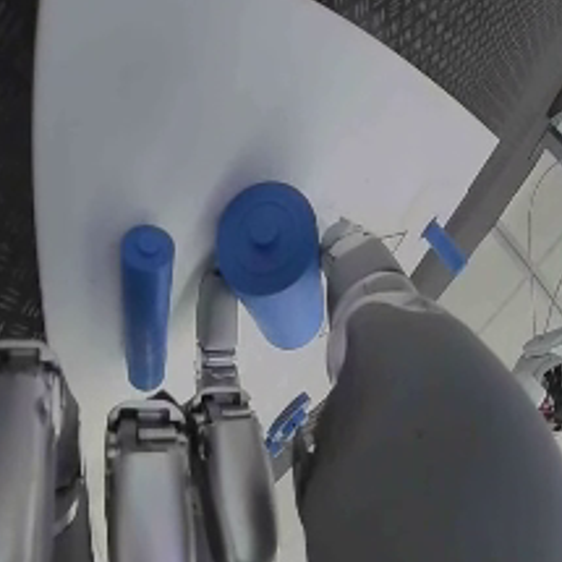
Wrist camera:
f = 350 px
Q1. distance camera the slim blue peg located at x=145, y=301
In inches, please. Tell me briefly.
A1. Around 3.4 inches.

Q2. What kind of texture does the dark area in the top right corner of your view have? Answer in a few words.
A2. A woven, mesh-like texture

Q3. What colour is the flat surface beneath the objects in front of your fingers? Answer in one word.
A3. White

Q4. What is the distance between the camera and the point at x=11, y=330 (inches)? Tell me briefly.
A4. Roughly 3.2 inches.

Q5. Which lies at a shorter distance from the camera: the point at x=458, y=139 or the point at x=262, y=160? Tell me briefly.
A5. the point at x=262, y=160

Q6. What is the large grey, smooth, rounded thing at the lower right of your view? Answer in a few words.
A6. A robotic thumb

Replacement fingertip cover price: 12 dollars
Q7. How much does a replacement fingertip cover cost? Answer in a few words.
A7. 12 dollars

